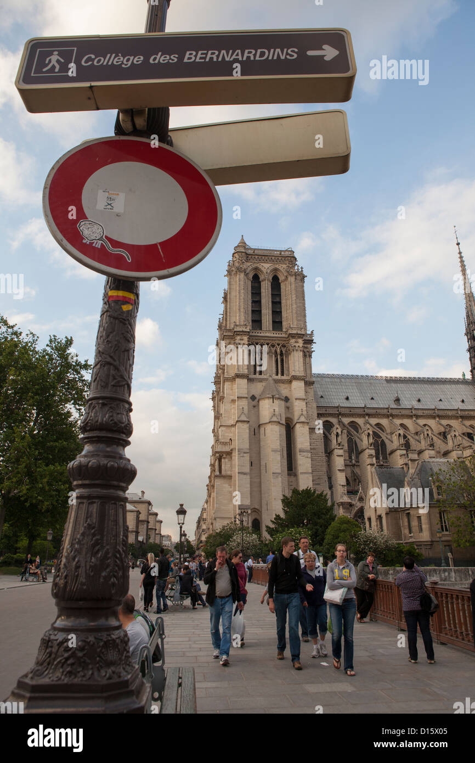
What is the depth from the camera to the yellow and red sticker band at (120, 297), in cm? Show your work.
Opposite edges: (107, 299), (135, 299)
Physical size across the line of sight ≈ 14.3 cm
Apparent size = 135 - 107 = 28 px
Focal length ≈ 470 px
Depth = focal length · physical size / apparent size = 470 · 14.3 / 28 = 240.0 cm
